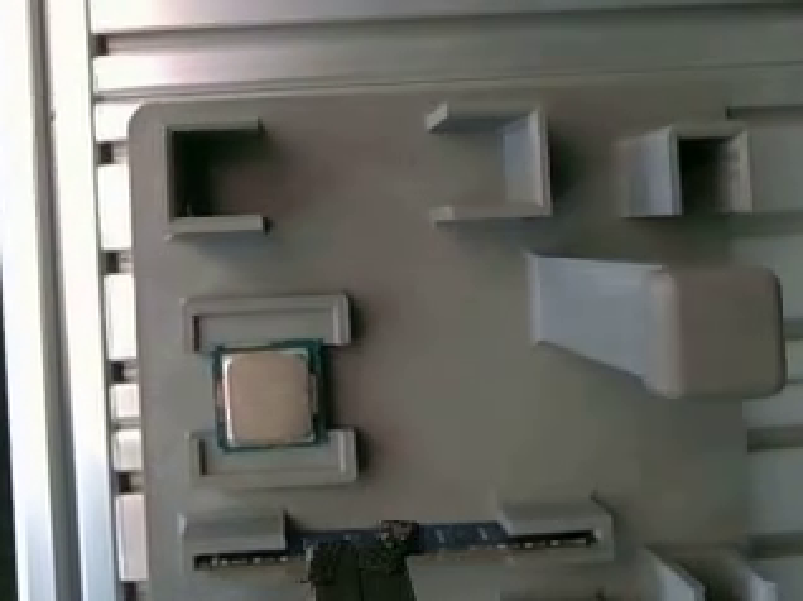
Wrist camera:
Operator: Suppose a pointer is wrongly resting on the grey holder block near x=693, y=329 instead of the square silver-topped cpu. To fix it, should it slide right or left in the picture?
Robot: Left.
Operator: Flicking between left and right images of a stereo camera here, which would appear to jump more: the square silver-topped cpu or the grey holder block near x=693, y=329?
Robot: The grey holder block.
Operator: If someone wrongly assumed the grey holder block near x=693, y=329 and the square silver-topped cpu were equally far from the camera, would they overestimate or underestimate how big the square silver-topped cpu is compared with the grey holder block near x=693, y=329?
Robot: Underestimate.
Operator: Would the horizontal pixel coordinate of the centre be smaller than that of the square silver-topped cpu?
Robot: No.
